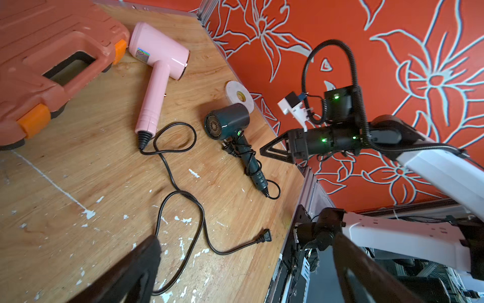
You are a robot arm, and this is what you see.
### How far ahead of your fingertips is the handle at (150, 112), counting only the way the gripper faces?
About 30.5 cm.

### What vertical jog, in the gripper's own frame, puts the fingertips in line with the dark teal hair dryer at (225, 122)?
Down by 6.4 cm.

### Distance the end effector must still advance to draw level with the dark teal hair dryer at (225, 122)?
About 37.2 cm.

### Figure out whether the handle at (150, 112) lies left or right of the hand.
Left.

